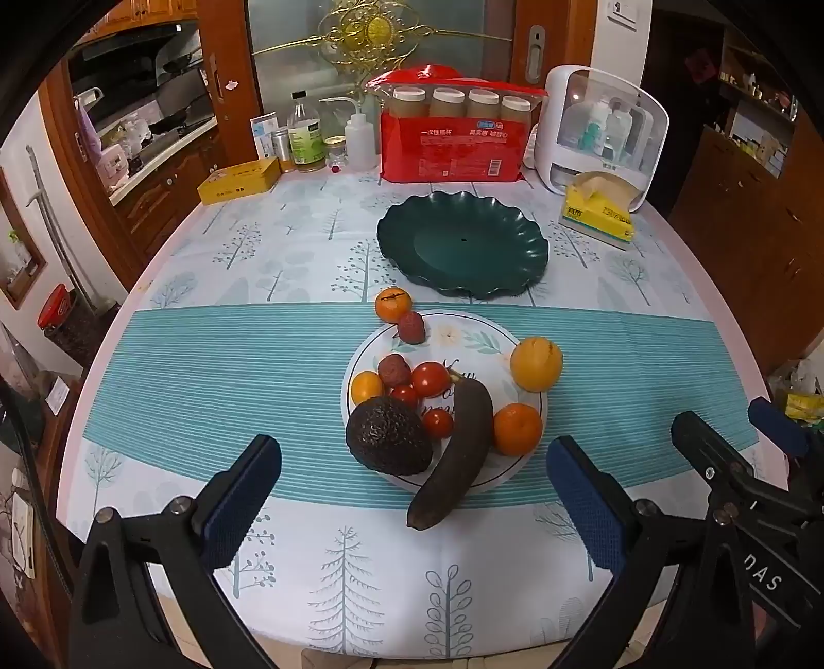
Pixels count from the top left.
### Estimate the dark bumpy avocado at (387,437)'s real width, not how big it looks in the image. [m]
0.067 m

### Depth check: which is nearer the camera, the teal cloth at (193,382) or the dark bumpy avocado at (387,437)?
The dark bumpy avocado

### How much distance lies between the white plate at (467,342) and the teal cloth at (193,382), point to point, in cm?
32.0 cm

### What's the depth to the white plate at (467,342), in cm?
33.8 cm

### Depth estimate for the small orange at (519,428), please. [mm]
245 mm

